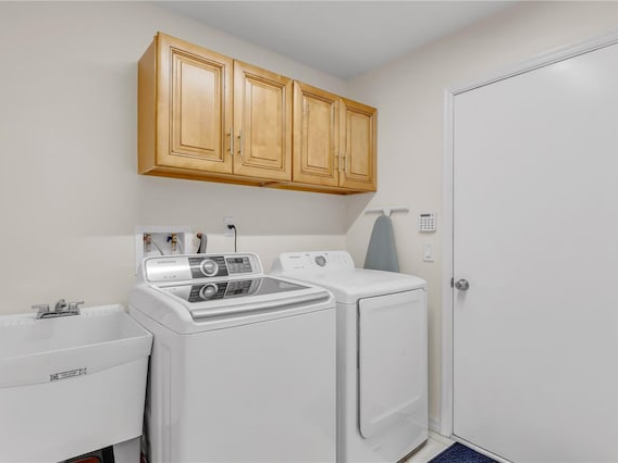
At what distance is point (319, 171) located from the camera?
2.29 m

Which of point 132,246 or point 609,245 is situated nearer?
point 609,245

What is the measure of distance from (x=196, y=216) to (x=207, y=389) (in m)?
1.15

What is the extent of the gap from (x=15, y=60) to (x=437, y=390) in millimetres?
2893

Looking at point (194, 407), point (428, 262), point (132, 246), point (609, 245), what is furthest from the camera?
point (428, 262)

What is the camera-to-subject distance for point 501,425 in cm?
198

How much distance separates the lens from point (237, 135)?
75.0 inches

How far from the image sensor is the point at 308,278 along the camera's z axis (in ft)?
6.53

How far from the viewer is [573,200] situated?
1.72m

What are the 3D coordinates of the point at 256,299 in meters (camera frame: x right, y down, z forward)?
(-0.21, 0.27, 1.41)

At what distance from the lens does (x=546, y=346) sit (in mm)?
1809

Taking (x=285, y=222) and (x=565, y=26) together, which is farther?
(x=285, y=222)

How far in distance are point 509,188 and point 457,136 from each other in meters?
0.46

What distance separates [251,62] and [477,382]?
2.45m

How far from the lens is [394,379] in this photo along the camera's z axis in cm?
189

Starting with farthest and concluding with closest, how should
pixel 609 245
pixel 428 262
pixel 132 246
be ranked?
pixel 428 262
pixel 132 246
pixel 609 245

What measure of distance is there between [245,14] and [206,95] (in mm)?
629

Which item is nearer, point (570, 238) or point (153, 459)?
point (153, 459)

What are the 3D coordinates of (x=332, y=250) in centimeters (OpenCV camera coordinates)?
(18, 15, 276)

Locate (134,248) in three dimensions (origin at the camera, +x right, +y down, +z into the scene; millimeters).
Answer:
(-938, 91, 1908)

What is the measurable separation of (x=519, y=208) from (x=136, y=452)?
2163 millimetres

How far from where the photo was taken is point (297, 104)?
2.16 metres

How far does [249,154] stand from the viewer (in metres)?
1.96
